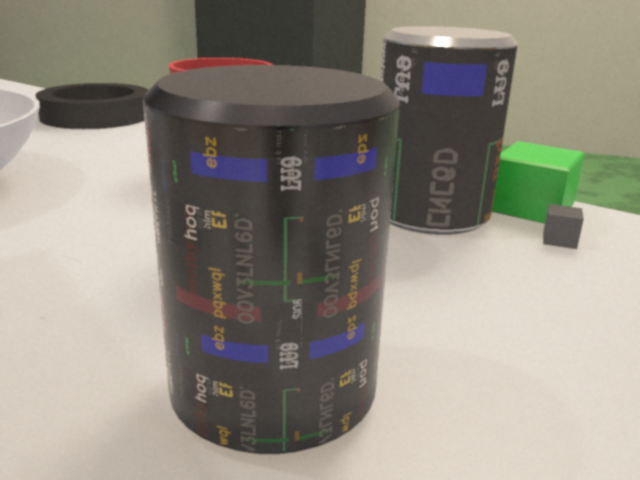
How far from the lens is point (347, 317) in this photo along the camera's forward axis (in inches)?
6.98

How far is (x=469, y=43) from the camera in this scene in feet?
1.023

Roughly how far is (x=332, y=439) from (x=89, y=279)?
16.0cm

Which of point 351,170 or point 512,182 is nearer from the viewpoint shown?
point 351,170

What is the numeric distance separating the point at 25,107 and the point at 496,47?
32.1cm

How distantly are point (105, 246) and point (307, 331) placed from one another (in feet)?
0.640

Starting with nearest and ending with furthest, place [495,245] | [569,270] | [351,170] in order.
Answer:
[351,170] < [569,270] < [495,245]

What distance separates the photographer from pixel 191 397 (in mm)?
189

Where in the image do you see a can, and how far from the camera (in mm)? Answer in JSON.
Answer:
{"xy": [271, 248], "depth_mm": 159}

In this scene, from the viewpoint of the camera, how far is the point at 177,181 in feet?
0.526

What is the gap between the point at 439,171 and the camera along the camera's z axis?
1.108 feet

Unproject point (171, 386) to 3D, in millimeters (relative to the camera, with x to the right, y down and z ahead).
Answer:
(-49, 48, 200)

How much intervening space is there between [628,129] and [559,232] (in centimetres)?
293.1

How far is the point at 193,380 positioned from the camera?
0.608 feet

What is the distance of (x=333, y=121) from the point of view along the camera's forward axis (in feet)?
0.493

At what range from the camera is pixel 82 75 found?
358.9 centimetres

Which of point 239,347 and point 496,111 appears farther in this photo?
point 496,111

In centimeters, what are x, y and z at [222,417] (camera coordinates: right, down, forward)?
(-2.9, 5.4, 18.5)
